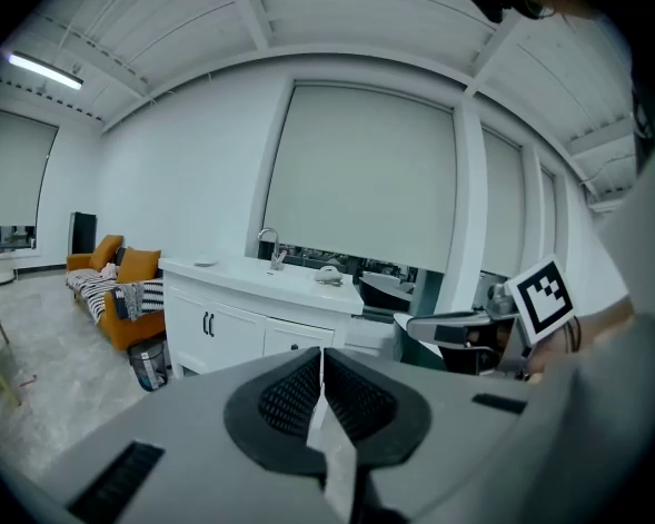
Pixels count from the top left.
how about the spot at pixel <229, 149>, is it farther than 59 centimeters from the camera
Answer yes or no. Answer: Yes.
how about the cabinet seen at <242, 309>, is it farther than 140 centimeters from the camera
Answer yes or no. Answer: No.
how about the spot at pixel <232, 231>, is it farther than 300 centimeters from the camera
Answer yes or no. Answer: No.
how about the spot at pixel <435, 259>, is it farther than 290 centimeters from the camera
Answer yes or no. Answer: No.
